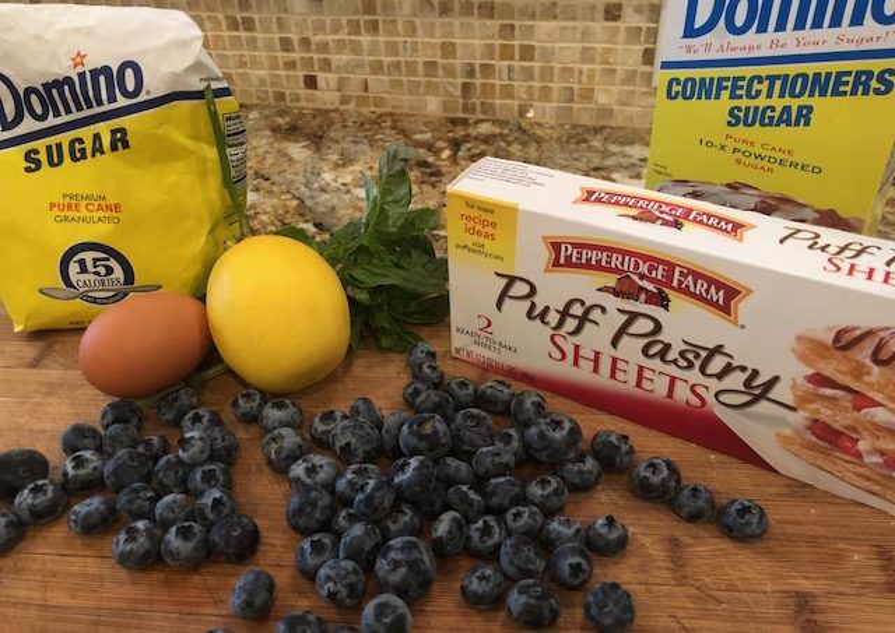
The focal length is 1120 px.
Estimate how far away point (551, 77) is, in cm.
62.9
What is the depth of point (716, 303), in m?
0.422
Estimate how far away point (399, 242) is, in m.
0.515
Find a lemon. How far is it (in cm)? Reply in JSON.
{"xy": [277, 313], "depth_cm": 45.4}
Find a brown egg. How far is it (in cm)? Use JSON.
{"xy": [144, 344], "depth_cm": 45.9}
